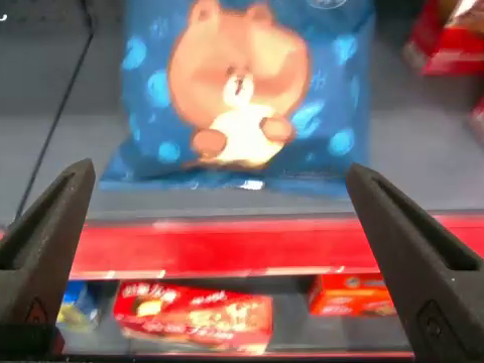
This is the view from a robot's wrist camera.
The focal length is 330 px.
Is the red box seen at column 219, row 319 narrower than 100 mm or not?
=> Yes.
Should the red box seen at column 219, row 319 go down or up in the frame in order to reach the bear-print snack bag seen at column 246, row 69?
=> Up.
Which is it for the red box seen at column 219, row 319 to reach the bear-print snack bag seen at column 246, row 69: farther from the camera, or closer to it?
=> Closer.
